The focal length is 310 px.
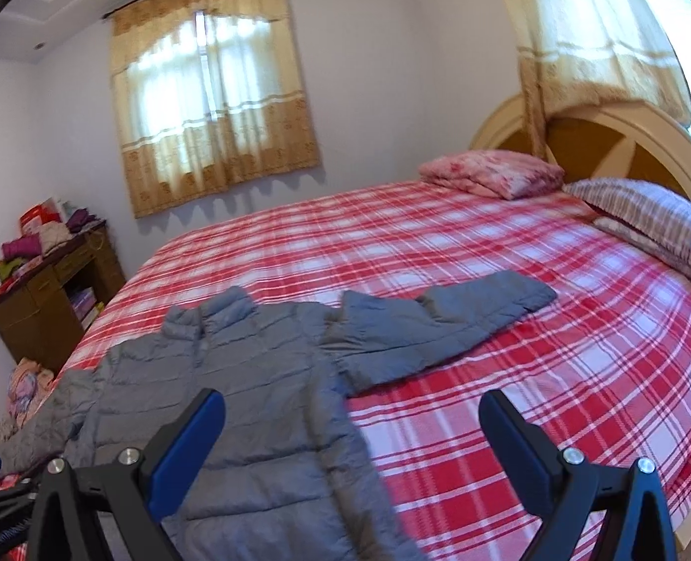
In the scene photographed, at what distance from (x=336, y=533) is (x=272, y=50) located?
2.45 meters

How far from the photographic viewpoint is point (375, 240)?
801mm

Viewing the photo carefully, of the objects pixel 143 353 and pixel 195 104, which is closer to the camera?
pixel 143 353

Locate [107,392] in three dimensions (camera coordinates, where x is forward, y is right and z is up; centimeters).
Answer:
(36.3, -39.3, -17.4)

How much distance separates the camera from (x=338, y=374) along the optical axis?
33.2cm

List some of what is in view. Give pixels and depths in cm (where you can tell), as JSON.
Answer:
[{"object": "cream arched headboard", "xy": [607, 130]}, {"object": "pink floral pillow", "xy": [492, 172], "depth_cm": 102.9}, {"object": "striped pillow", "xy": [656, 224]}]

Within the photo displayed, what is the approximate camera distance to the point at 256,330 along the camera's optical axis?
0.47 m

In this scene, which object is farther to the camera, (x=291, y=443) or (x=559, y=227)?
(x=559, y=227)

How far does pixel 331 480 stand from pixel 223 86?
7.644 ft

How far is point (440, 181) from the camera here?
4.212 ft

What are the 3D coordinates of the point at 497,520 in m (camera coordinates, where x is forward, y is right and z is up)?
(0.179, 0.133, -0.205)

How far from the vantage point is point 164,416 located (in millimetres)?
323

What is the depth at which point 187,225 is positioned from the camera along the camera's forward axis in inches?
82.36

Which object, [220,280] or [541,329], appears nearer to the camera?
[541,329]

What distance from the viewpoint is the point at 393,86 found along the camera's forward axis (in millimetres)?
1975

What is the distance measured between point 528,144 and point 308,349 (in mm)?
1466

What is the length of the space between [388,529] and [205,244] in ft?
3.70

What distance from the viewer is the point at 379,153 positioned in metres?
2.19
